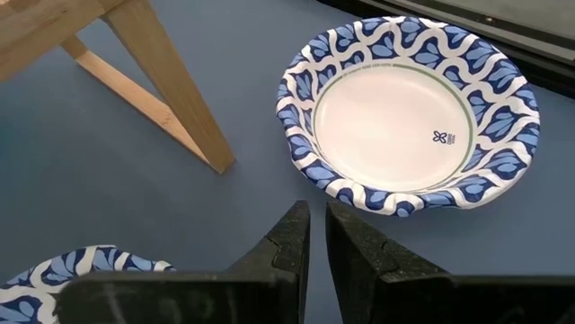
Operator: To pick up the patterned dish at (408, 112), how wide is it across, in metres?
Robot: roughly 0.181 metres
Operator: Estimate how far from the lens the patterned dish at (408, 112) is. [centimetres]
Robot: roughly 25.6 centimetres
